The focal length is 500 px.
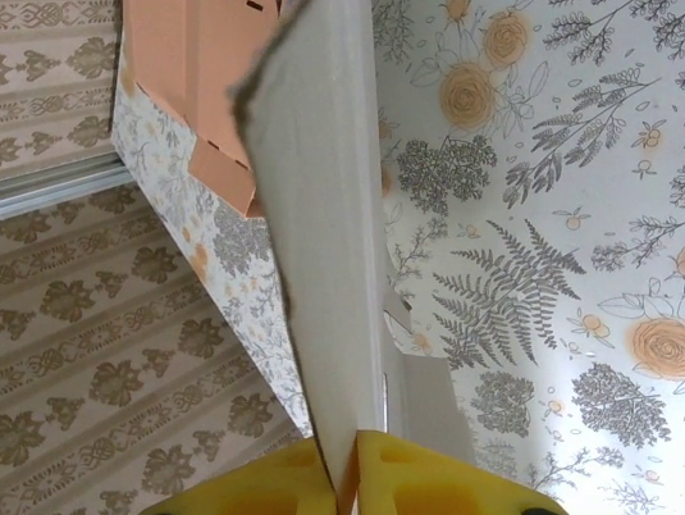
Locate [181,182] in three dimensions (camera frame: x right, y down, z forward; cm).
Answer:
(-21.1, -9.8, 65.6)

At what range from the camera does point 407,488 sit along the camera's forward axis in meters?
0.070

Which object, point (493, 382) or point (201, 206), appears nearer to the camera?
point (493, 382)

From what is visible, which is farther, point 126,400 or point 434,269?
point 126,400

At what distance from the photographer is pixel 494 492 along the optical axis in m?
0.067

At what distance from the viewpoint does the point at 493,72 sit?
0.304 meters

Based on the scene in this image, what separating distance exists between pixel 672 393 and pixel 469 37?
0.817 feet

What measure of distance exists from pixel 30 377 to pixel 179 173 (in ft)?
1.099

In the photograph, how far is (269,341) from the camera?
649 mm

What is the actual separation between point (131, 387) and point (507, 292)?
22.10 inches

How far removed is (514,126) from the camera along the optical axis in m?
0.308

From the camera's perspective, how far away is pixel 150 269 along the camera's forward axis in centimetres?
79.4

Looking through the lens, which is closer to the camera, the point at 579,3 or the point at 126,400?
the point at 579,3

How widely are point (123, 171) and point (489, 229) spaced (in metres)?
0.682

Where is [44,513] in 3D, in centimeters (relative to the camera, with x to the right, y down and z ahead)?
(-35.9, 30.7, 58.8)

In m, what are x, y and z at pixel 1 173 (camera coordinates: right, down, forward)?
(-0.491, -0.121, 0.715)

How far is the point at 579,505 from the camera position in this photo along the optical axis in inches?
15.06

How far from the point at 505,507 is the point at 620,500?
14.55 inches

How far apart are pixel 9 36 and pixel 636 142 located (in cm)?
62.8

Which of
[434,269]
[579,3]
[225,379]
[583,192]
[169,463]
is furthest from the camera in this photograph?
[225,379]

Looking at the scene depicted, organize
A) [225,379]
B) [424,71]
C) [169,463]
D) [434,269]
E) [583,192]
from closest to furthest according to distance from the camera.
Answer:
1. [583,192]
2. [424,71]
3. [434,269]
4. [169,463]
5. [225,379]

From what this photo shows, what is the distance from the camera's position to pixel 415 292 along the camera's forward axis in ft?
1.390

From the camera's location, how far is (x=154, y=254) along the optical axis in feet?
2.655
